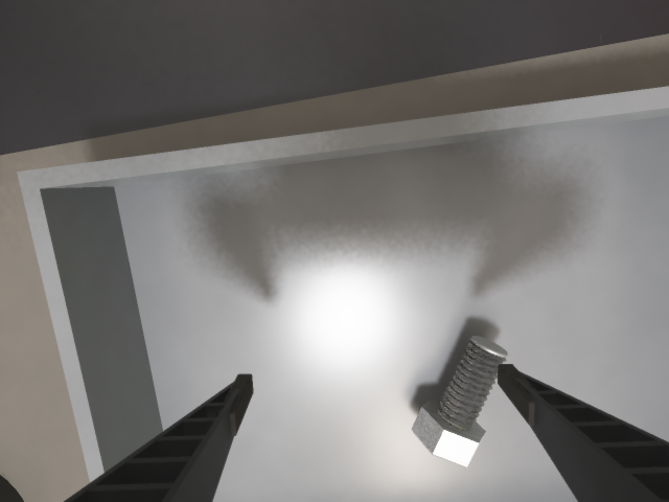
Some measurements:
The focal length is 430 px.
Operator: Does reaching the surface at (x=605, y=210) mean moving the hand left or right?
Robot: right
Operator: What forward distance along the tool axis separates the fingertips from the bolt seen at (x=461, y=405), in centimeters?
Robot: 4
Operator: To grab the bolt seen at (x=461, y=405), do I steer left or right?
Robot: right
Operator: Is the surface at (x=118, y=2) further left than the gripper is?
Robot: yes
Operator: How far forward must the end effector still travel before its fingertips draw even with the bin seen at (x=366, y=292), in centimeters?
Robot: 6
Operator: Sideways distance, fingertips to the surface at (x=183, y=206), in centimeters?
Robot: left 10
